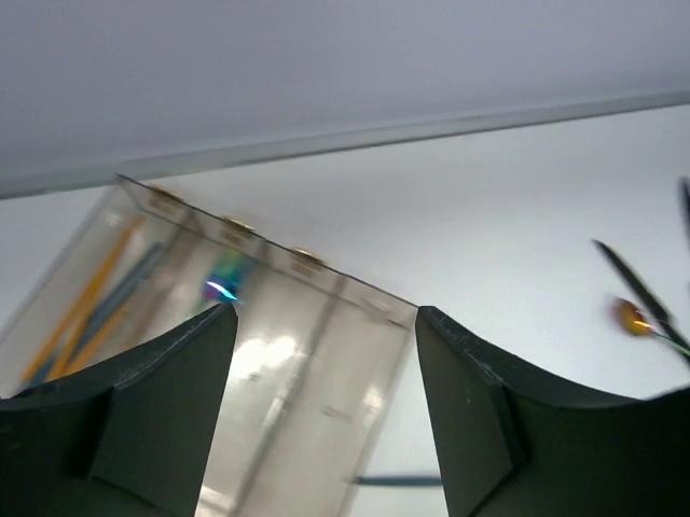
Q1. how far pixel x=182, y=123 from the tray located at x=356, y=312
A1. 27.5 centimetres

